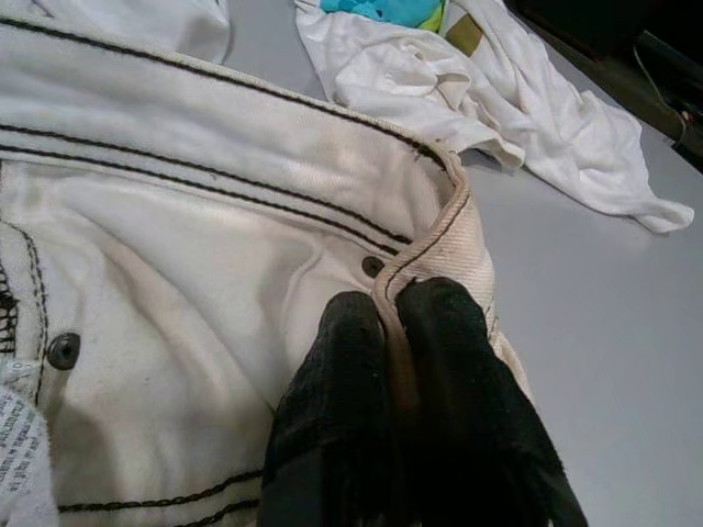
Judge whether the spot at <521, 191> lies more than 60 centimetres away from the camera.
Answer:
no
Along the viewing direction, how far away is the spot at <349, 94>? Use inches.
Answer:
approximately 10.0 inches
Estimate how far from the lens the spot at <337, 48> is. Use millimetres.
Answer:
approximately 288 millimetres
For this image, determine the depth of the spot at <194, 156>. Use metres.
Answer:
approximately 0.128 metres
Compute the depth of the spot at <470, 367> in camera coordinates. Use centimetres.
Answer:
approximately 6.7 centimetres
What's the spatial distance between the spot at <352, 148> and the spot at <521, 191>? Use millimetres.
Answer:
approximately 220 millimetres
